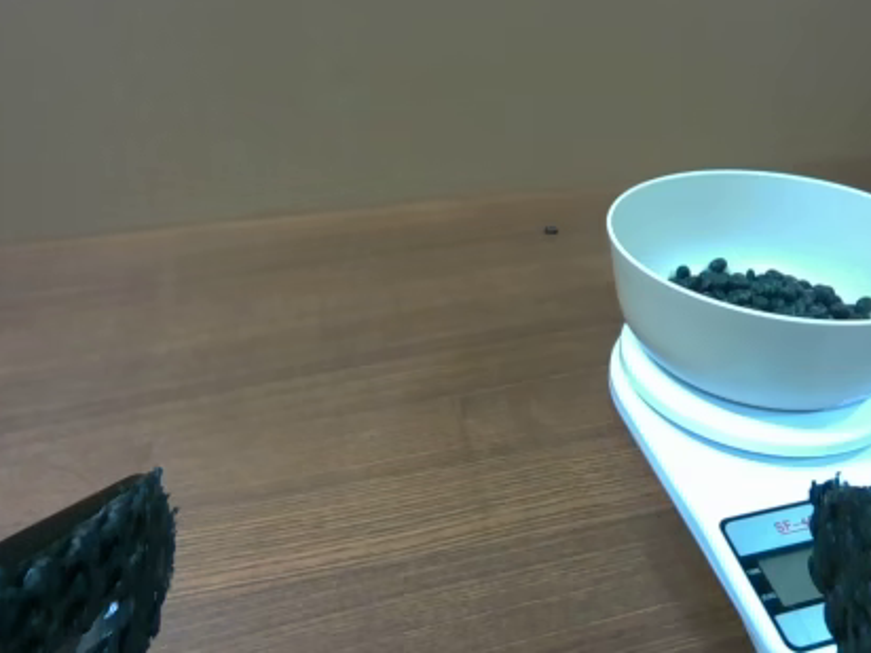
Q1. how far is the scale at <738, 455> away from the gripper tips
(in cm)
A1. 24.3 cm from the fingertips.

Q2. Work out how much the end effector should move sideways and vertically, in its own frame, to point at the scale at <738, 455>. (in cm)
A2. It's 10.5 cm to the right and 13.7 cm down.

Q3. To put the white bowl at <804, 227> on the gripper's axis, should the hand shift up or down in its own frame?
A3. The gripper should go down.

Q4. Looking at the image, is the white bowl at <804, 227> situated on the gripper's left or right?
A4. Looks like right.

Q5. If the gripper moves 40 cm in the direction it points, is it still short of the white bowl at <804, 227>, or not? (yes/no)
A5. No

